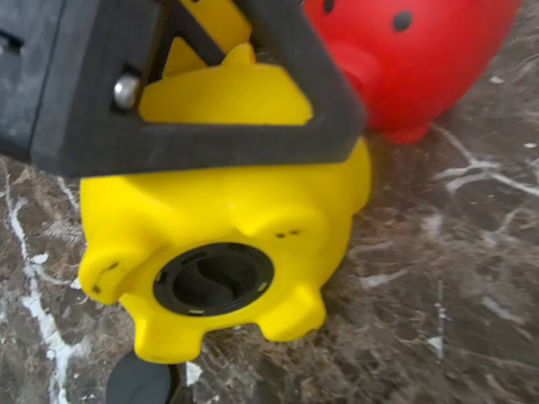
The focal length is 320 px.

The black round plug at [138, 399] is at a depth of 14 cm.
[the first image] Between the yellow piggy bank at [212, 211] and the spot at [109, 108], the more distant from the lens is the yellow piggy bank at [212, 211].
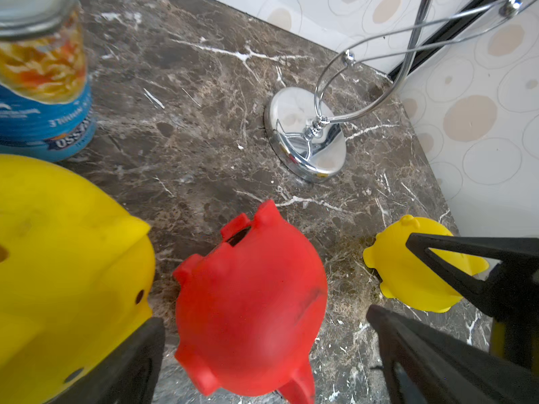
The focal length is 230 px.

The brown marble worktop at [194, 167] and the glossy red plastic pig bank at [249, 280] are 15 cm apart.
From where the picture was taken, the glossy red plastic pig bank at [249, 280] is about 13 cm away.
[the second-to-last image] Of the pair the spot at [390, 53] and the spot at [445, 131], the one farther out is the spot at [445, 131].
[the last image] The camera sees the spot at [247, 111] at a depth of 31 cm.
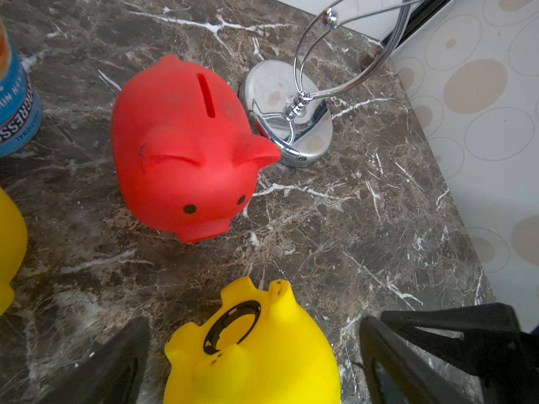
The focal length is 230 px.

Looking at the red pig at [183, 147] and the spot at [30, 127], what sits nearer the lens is the red pig at [183, 147].
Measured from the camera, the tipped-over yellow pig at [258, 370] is 12 cm away.
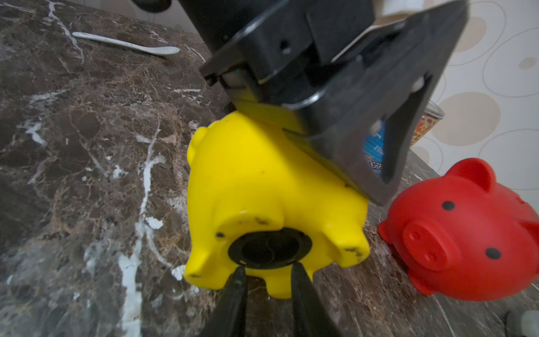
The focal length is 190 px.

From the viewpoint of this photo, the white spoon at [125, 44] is 27 cm away.
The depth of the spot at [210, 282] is 10 cm.
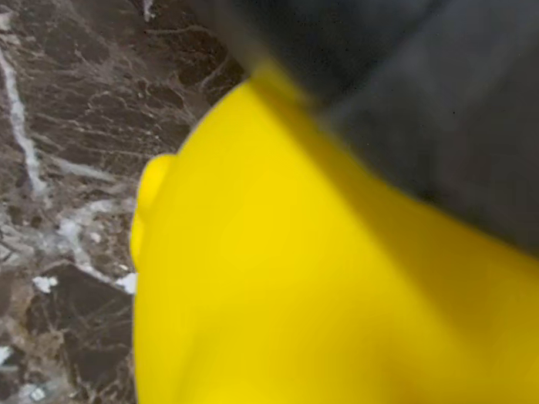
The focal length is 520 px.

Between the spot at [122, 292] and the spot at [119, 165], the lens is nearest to the spot at [122, 292].
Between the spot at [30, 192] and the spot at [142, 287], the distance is 12 cm.
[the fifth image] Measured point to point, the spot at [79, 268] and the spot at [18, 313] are 2 cm apart.
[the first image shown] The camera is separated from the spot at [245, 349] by 16 cm.
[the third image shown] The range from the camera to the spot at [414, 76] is 63 cm.
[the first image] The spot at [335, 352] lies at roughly 15 cm from the camera.
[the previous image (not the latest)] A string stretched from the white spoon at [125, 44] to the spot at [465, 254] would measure 44 cm.
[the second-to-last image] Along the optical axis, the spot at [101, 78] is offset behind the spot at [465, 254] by 8 cm.
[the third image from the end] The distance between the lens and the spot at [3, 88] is 12 cm.
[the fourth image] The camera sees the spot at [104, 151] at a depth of 16 cm.
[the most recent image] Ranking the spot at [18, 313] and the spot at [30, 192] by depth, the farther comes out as the spot at [30, 192].
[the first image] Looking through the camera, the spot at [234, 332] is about 16 cm away.
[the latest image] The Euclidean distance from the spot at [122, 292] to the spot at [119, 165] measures 5 cm.
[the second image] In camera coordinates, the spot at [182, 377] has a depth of 18 cm.
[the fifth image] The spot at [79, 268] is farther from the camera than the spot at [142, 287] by 9 cm.
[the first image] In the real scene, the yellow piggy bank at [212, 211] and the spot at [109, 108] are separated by 4 cm, point to point.
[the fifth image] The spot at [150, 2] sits 28 cm from the camera.
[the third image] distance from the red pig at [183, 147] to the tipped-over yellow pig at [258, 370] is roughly 11 cm
